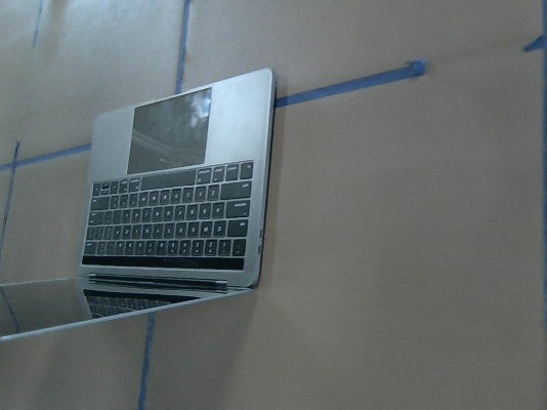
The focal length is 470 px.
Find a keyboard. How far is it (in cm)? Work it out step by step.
Position in the image: (180, 218)
Edges: (166, 266), (169, 172)
Span in the image = sqrt((169 - 166)^2 + (266 - 172)^2) = 94 px
Physical span ≈ 10.4 cm
Depth = focal length * physical span / span in the image = 470 * 10.4 / 94 = 52.0 cm
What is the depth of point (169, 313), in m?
0.50
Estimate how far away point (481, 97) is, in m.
0.34
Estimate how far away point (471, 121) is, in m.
0.34
